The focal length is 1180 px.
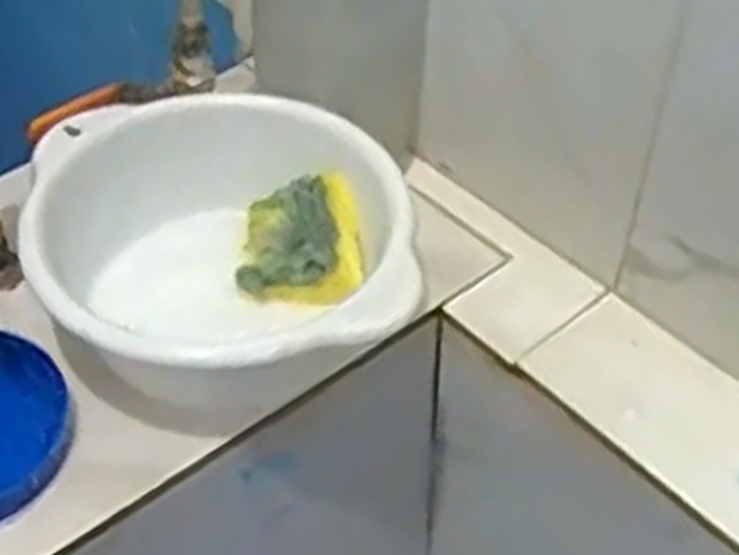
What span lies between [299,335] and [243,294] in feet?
0.362

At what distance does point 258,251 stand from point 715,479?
0.276 meters

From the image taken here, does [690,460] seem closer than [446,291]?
Yes

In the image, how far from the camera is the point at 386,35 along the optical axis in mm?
703

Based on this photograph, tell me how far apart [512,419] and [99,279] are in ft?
0.894

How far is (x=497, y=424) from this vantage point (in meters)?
0.758

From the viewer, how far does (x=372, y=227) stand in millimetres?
664

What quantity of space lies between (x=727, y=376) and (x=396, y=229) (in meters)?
0.198

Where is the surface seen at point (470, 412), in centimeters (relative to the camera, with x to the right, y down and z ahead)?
(6.4, 8.6, 76.3)

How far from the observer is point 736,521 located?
595 mm

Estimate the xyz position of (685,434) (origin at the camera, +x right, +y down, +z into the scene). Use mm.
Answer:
(164, 82, 627)

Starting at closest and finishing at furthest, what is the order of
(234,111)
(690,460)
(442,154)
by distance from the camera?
(690,460), (234,111), (442,154)

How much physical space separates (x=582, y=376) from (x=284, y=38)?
0.261m

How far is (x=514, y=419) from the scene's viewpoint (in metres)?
0.752

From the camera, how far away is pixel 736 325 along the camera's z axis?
25.15 inches

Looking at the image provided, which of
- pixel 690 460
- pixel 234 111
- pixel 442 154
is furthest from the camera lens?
pixel 442 154

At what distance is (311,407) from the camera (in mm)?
650

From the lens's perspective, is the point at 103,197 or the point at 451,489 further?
the point at 451,489

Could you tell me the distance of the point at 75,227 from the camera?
670mm

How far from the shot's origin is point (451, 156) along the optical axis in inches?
29.56

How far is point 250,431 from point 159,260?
12.1 cm

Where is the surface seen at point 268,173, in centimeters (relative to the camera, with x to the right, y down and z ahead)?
(-6.0, -6.2, 70.3)

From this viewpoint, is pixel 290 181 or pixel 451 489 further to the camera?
pixel 451 489
